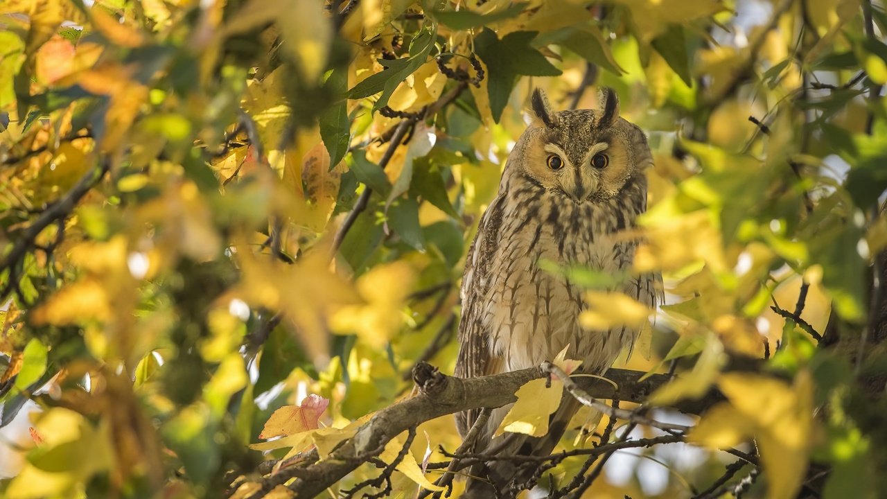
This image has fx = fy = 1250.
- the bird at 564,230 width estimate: 14.7 centimeters
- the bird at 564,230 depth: 93.0 centimeters
